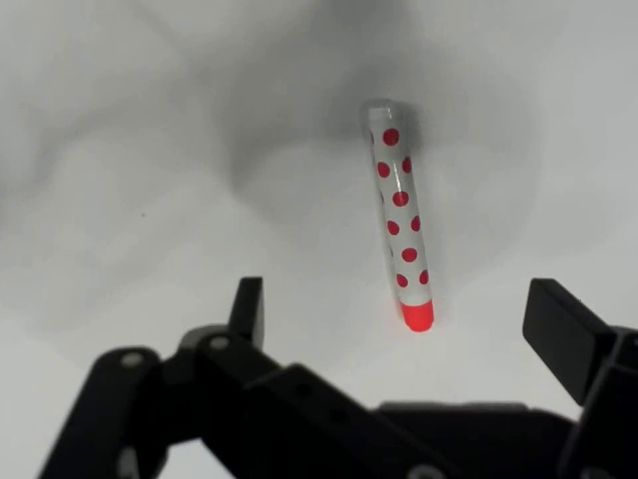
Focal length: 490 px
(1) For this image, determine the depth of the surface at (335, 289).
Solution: It's about 11.0 inches away.
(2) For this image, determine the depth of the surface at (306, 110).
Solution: It's about 9.4 inches away.
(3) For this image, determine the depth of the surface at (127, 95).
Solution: It's about 9.1 inches away.
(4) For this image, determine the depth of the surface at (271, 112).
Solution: It's about 9.4 inches away.
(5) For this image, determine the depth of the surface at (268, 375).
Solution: It's about 3.8 inches away.
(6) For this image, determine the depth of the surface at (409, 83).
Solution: It's about 9.4 inches away.
